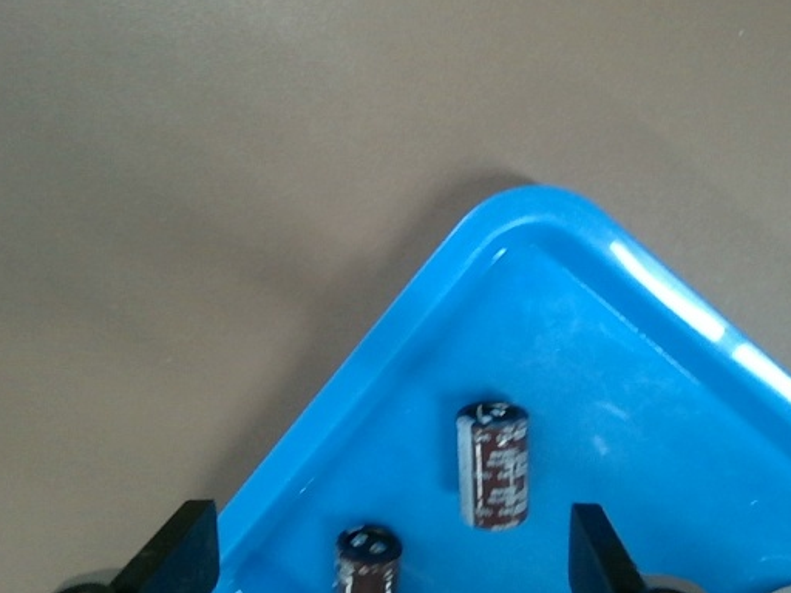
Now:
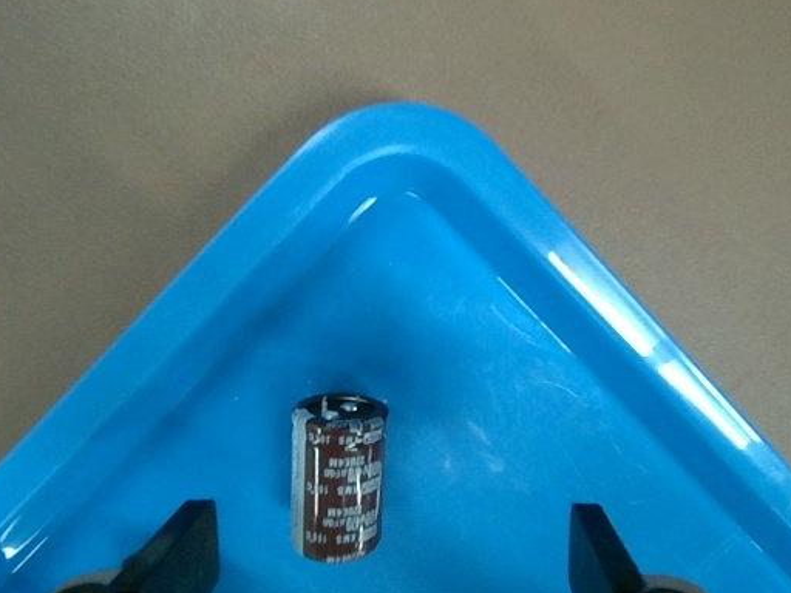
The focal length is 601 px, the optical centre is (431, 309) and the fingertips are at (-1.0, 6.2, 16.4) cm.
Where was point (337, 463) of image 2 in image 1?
[497, 455]
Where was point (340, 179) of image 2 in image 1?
[481, 250]
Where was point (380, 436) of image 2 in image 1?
[525, 432]
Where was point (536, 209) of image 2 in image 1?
[628, 248]
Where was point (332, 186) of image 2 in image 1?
[475, 255]
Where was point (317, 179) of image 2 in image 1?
[464, 252]
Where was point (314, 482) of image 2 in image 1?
[477, 470]
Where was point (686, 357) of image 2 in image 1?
[763, 352]
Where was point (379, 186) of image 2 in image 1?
[508, 242]
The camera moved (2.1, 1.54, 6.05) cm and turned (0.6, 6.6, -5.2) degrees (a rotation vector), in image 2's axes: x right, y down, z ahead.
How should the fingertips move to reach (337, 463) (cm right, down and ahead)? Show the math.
Same point in image 1: (497, 455)
Lens distortion: small
Without the rotation = (497, 455) rotated by (-0.6, -6.6, 5.2) degrees = (414, 463)
Shift in x = 414 - 337 = 77 px
Pixels from centre = 414 - 431 = -17 px
Depth = (focal length · move right - pixels from centre · move ahead) / shift = (601 · 2.1 - (-17) · 6.05) / 77 = (1262.1 - (-102.85)) / 77 = 1364.95 / 77 = 17.7 cm
Right of the camera = (x - centre x) · depth / focal length = (337 - 431) · 17.7 / 601 = -2.8 cm
Down from the camera = (y - centre y) · depth / focal length = (463 - 309) · 17.7 / 601 = 4.5 cm
Offset = (right, down, depth) - fingertips = (-2.8, 4.5, 17.7) - (-1.0, 6.2, 16.4) = (-1.8, -1.7, 1.3) cm
Between the fingers? maybe
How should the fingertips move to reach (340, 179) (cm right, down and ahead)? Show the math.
Same point in image 1: (481, 250)
Lens distortion: small
Without the rotation = (481, 250) rotated by (-0.6, -6.6, 5.2) degrees = (417, 258)
Shift in y = 258 - 179 = 79 px
Pixels from centre = 258 - 309 = -51 px
Depth = (focal length · move down - pixels from centre · move ahead) / shift = (601 · 1.54 - (-51) · 6.05) / 79 = (925.54 - (-308.55)) / 79 = 1234.09 / 79 = 15.6 cm
Right of the camera = (x - centre x) · depth / focal length = (340 - 431) · 15.6 / 601 = -2.4 cm
Down from the camera = (y - centre y) · depth / focal length = (179 - 309) · 15.6 / 601 = -3.4 cm
Offset = (right, down, depth) - fingertips = (-2.4, -3.4, 15.6) - (-1.0, 6.2, 16.4) = (-1.4, -9.6, -0.8) cm
Between the fingers? no
